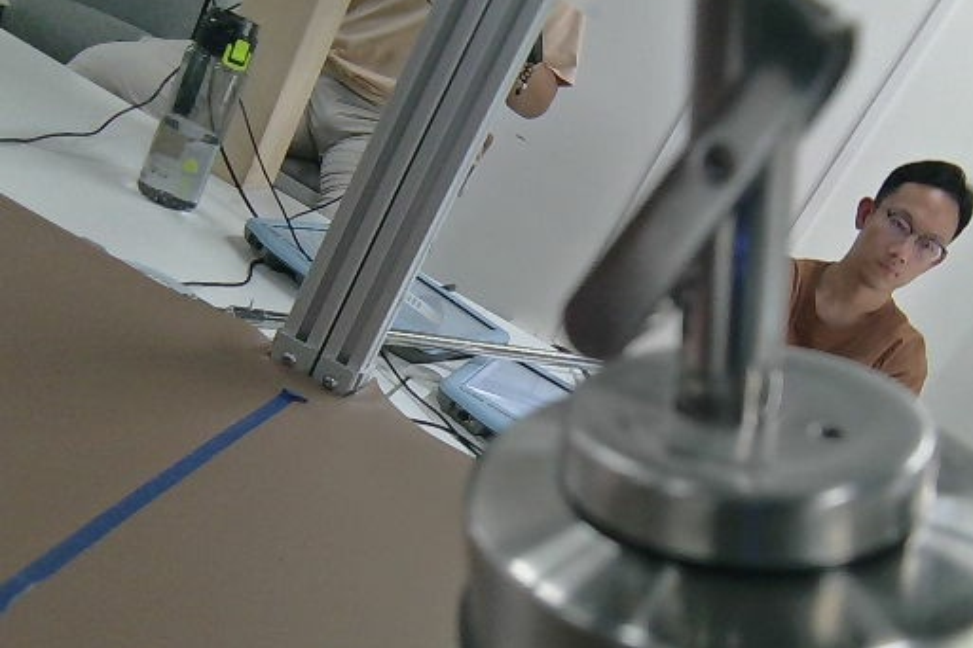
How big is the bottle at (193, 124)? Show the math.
Actual size ~ 23.7 cm
Endpoints: (163, 205), (235, 15)
Size in pixels = sqrt((235 - 163)**2 + (205 - 15)**2) = 203 px
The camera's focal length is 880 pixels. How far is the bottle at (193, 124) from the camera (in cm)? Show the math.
Depth = focal length * actual size / size in pixels = 880 * 23.7 / 203 = 102.7 cm
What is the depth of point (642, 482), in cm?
15.1
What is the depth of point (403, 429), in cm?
63.7
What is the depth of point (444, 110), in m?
0.556
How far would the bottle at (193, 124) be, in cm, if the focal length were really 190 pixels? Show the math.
Depth = focal length * actual size / size in pixels = 190 * 23.7 / 203 = 22.2 cm
